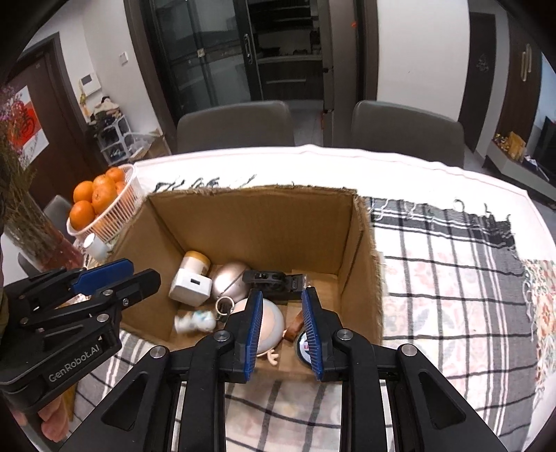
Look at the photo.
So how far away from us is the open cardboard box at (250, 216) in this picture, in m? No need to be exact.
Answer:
around 0.22 m
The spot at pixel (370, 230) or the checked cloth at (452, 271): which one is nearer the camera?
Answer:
the spot at pixel (370, 230)
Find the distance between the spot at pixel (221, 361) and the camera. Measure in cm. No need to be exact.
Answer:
around 7 cm
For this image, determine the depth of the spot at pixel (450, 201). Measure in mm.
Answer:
around 351 mm
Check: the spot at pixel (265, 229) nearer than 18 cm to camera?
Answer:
no
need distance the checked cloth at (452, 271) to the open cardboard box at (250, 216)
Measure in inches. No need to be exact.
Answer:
around 12 in
